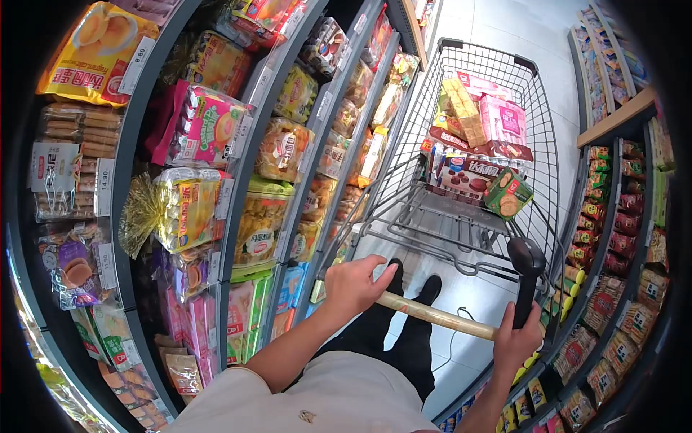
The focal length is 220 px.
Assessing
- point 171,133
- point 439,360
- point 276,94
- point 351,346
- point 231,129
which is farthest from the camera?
point 439,360

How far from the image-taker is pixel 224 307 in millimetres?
570

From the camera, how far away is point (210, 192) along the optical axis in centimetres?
41.2

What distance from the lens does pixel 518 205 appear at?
1.623ft

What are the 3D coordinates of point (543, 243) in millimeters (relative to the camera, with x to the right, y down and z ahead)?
(495, 43, 386)

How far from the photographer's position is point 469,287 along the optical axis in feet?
3.550

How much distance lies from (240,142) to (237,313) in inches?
22.99

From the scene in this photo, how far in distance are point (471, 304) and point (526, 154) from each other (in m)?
0.934

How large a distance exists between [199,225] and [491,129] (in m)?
0.834

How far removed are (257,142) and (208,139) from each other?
13.0cm

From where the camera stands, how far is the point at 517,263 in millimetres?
279

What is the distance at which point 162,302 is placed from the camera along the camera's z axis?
1.600ft

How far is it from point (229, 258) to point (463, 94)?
82.4 centimetres

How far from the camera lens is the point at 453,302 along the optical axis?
1.123 meters

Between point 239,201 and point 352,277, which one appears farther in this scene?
point 239,201

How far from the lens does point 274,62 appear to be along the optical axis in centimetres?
39.8

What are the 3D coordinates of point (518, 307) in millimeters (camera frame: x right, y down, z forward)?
(280, 132, 261)

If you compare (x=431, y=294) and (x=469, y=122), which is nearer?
(x=469, y=122)

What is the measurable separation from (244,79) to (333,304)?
0.594 meters

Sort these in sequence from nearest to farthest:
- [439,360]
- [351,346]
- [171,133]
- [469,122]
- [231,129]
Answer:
[171,133]
[231,129]
[469,122]
[351,346]
[439,360]

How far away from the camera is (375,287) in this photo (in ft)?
1.153

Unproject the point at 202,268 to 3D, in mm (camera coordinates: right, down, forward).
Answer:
(-356, 104, 462)

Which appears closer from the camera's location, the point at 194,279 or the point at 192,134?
the point at 192,134
